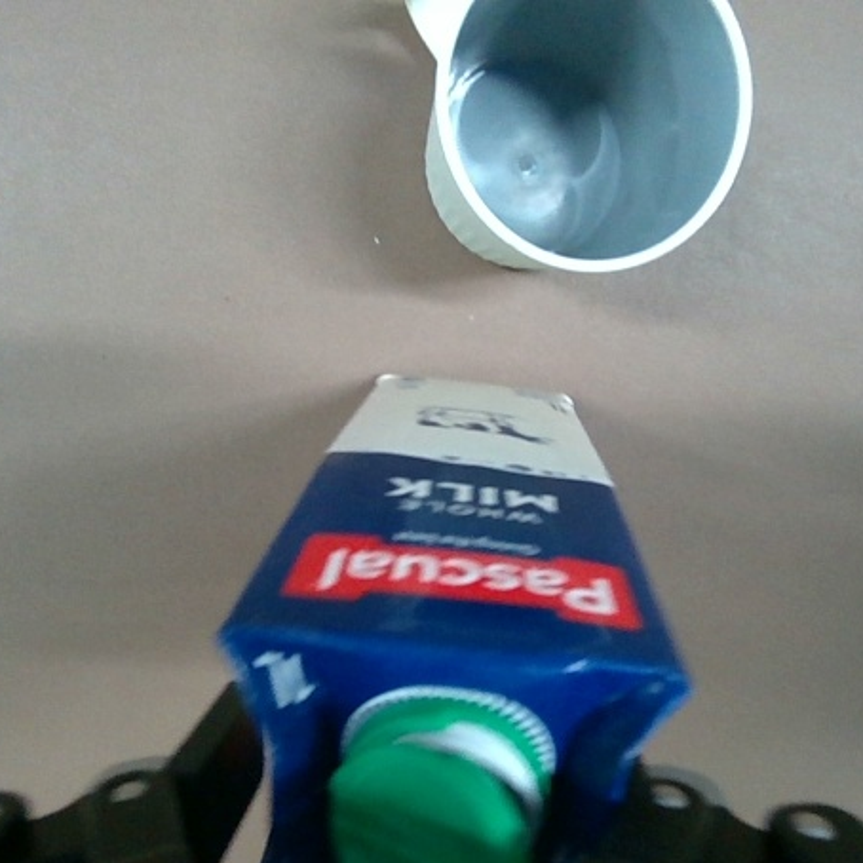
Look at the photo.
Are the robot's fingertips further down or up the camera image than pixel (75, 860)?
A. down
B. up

B

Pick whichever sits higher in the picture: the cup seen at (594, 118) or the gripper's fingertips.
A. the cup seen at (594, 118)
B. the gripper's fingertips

A

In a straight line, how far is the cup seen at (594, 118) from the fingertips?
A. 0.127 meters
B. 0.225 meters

B

